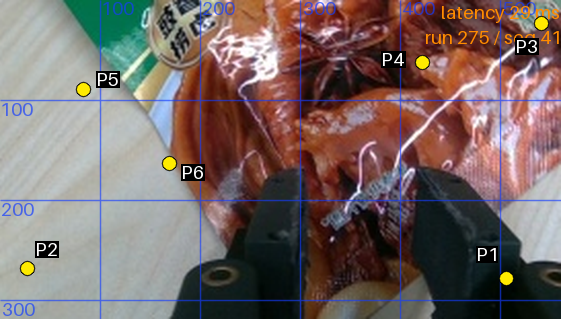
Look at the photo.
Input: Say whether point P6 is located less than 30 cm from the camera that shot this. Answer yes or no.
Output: Yes
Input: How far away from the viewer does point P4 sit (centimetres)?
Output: 11.9
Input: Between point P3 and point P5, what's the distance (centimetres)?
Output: 13.7
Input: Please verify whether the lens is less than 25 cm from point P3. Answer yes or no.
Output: Yes
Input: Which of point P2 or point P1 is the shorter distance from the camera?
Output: point P1
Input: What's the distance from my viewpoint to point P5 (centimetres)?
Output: 14.3
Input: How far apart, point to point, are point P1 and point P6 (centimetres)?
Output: 9.2
